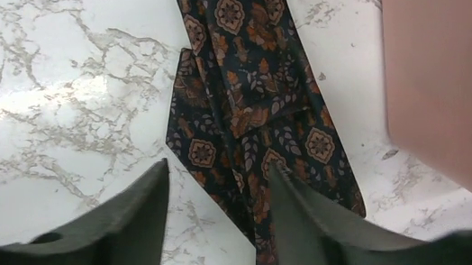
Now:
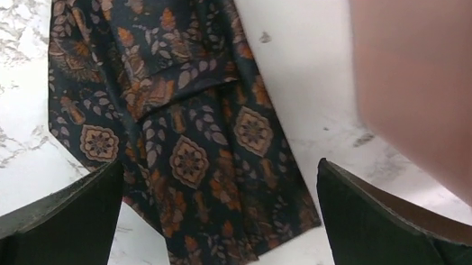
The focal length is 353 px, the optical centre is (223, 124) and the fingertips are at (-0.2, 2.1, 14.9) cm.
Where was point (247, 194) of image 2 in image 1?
[313, 191]
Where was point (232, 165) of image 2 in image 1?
[304, 170]
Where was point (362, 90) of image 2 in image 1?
[390, 116]
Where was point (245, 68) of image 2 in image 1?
[315, 100]
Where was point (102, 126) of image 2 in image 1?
[205, 140]
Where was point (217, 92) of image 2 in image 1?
[294, 117]
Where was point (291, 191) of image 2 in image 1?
[347, 189]
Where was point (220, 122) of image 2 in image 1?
[295, 139]
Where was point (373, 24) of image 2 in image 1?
[401, 69]
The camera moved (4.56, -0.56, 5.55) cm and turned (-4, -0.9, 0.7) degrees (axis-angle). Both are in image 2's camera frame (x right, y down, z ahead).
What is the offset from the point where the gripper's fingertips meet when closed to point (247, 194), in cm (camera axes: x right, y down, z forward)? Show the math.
In image 1: (313, 191)
Lens distortion: small
With the camera's turn undone = (313, 191) rotated by (4, 0.9, -0.7) degrees = (319, 165)
Shift in x = 319 − 247 = 72 px
Pixels from centre = 319 − 223 = 96 px
Depth = (focal length × move right − pixels from centre × move ahead) ÷ shift = (353 × 4.56 − 96 × 5.55) ÷ 72 = (1609.68 − 532.8) ÷ 72 = 1076.88 ÷ 72 = 15.0 cm
Right of the camera = (x − centre x) × depth ÷ focal length = (247 − 223) × 15.0 ÷ 353 = 1.0 cm
Down from the camera = (y − centre y) × depth ÷ focal length = (194 − 124) × 15.0 ÷ 353 = 3.0 cm
Offset = (right, down, depth) − fingertips = (1.0, 3.0, 15.0) − (-0.2, 2.1, 14.9) = (1.2, 0.9, 0.1) cm
Is that point where the fingertips would close? yes
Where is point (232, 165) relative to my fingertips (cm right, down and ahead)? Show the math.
In image 1: (304, 170)
Lens distortion: small
With the camera's turn undone = (304, 170) rotated by (4, 0.9, -0.7) degrees = (310, 144)
Shift in x = 310 − 232 = 78 px
Pixels from centre = 310 − 223 = 87 px
Depth = (focal length × move right − pixels from centre × move ahead) ÷ shift = (353 × 4.56 − 87 × 5.55) ÷ 78 = (1609.68 − 482.85) ÷ 78 = 1126.83 ÷ 78 = 14.4 cm
Right of the camera = (x − centre x) × depth ÷ focal length = (232 − 223) × 14.4 ÷ 353 = 0.4 cm
Down from the camera = (y − centre y) × depth ÷ focal length = (165 − 124) × 14.4 ÷ 353 = 1.7 cm
Offset = (right, down, depth) − fingertips = (0.4, 1.7, 14.4) − (-0.2, 2.1, 14.9) = (0.6, -0.4, -0.5) cm
Is that point where the fingertips would close? yes
